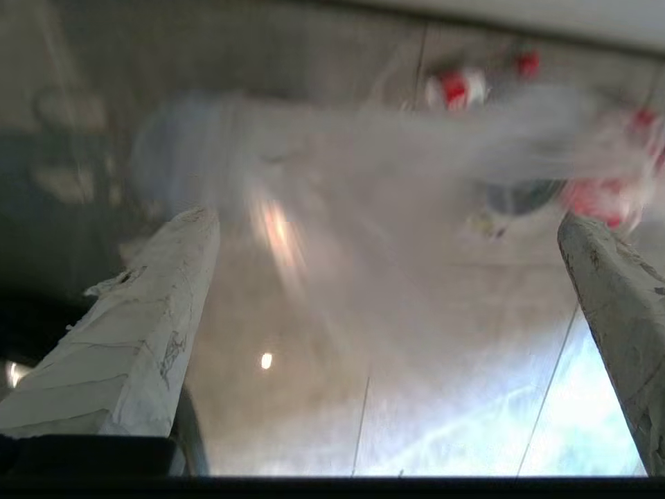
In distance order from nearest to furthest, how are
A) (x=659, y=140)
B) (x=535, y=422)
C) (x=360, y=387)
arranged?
(x=659, y=140) < (x=360, y=387) < (x=535, y=422)

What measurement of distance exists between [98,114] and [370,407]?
0.636m

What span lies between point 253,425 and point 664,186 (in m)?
0.774

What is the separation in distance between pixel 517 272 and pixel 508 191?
154mm

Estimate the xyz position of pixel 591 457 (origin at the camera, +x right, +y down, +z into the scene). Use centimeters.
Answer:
(62.0, 49.6, 102.9)

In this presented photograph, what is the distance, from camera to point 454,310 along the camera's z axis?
30.74 inches

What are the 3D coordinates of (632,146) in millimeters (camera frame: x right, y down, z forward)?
(451, -155, 645)

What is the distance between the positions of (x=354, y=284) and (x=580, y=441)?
71.8 cm

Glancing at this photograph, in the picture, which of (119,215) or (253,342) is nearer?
(119,215)

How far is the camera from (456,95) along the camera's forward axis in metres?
0.628

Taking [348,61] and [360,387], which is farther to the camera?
[360,387]

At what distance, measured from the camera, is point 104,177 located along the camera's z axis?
1.941ft

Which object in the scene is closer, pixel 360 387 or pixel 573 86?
pixel 573 86

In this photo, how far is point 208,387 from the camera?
2.418ft

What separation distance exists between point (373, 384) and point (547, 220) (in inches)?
16.60

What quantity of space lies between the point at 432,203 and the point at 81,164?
489 mm

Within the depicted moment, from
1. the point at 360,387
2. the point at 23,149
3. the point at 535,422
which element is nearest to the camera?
the point at 23,149

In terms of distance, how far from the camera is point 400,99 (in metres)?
0.627

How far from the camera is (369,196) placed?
0.671 meters

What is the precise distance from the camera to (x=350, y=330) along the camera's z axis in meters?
0.752

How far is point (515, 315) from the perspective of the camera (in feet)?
2.670

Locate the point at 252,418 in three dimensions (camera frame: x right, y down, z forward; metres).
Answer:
(-0.137, 0.292, 0.777)

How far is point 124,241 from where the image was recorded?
0.625 m
